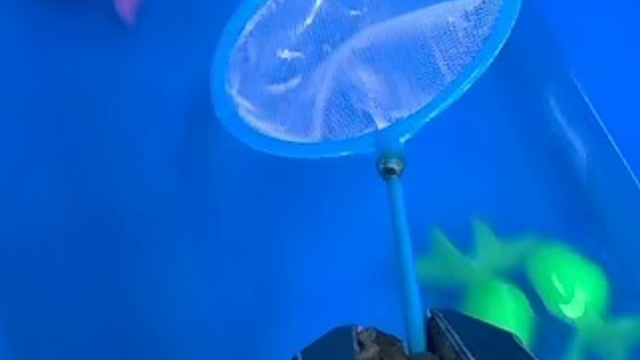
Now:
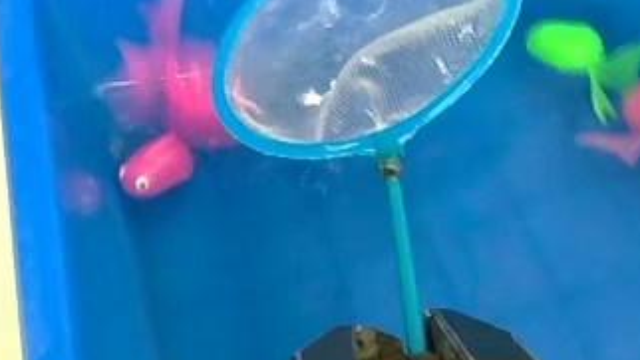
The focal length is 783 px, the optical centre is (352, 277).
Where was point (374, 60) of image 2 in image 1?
moved
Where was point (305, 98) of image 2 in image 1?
moved
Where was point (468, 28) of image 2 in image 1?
moved
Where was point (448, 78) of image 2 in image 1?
moved
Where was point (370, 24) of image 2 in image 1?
moved
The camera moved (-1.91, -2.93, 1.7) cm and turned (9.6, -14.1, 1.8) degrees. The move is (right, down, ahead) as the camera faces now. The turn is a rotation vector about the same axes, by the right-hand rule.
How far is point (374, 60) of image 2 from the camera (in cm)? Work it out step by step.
Same point in image 1: it moved, so can't triangulate
Depth ≈ 17.9 cm
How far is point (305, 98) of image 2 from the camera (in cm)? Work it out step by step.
Same point in image 1: it moved, so can't triangulate
Depth ≈ 17.7 cm
